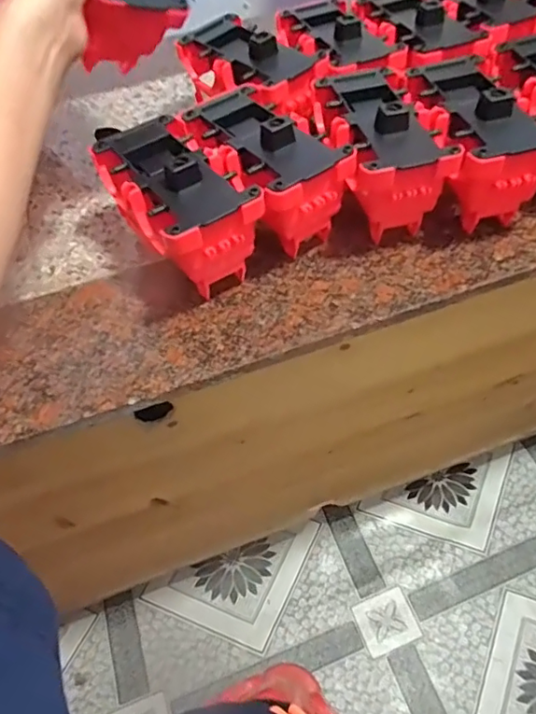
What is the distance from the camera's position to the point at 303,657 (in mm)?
854

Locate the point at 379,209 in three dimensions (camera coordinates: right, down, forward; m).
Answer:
(0.089, -0.117, 0.425)

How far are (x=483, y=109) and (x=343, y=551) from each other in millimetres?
749

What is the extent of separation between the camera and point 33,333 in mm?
440

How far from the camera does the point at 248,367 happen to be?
41.1 centimetres

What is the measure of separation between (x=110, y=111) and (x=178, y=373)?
410 millimetres

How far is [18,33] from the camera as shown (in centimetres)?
31.3

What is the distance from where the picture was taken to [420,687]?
0.82 m

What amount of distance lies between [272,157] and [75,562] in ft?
1.93

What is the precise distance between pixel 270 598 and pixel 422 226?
27.11 inches

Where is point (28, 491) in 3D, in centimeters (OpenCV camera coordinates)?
(-24.4, 13.7, 55.9)

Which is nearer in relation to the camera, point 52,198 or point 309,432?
point 52,198

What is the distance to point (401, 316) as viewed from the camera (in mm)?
426

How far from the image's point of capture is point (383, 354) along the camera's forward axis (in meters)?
0.58

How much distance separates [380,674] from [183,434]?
0.54m

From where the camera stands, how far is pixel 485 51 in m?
0.49

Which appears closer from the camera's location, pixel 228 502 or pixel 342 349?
pixel 342 349

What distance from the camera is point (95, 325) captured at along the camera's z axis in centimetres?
44.0

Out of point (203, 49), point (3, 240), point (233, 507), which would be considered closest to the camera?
point (3, 240)

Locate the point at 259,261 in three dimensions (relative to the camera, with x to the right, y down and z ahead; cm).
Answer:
(-0.8, -8.2, 46.3)

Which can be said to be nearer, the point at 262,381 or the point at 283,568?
the point at 262,381

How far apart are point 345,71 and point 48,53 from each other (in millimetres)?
264

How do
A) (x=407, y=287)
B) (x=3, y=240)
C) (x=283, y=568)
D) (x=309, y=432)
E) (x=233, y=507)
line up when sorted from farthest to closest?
(x=283, y=568)
(x=233, y=507)
(x=309, y=432)
(x=407, y=287)
(x=3, y=240)
